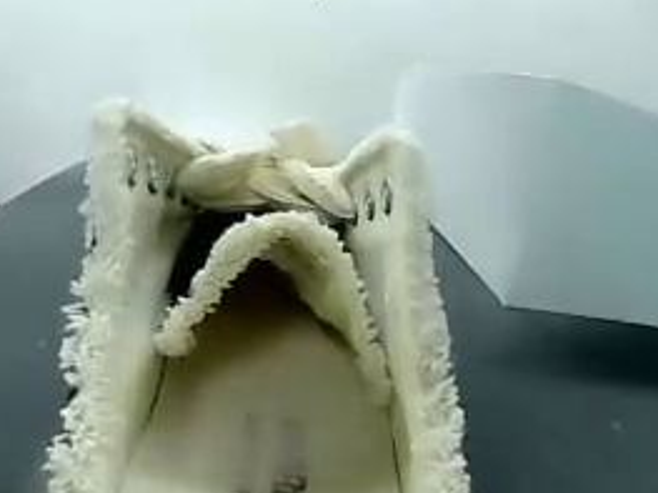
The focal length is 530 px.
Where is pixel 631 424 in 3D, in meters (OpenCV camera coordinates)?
(0.141, 0.073, 0.203)

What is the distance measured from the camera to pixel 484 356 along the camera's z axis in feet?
0.803

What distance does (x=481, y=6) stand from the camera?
139.3cm

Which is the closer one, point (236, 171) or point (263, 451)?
point (263, 451)

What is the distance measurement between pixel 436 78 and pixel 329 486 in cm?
43.3

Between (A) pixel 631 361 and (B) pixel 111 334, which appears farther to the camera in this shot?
(A) pixel 631 361

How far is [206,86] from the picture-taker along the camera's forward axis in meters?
1.444

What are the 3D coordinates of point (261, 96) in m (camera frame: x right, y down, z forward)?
(-0.183, -0.435, 1.465)

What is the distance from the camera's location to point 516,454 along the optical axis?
17.5 centimetres

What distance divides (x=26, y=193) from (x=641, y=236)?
507 mm

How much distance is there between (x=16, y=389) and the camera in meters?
0.168

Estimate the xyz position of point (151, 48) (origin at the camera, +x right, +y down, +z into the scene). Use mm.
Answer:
(-486, -588, 1388)

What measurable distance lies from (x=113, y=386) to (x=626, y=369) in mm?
267

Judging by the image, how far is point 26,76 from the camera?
1.365 metres

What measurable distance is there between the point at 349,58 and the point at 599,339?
129.8 centimetres

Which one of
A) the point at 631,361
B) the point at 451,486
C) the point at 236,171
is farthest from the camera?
the point at 631,361

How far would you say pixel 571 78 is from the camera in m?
1.458

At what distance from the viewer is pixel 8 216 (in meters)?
0.372

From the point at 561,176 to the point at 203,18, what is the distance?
4.372ft

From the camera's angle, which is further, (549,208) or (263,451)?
(549,208)

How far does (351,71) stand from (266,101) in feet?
0.837

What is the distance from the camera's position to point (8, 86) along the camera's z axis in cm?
136.8

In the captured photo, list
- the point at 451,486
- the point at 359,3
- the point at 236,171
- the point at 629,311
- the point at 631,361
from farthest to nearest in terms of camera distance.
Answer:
the point at 359,3
the point at 629,311
the point at 631,361
the point at 236,171
the point at 451,486
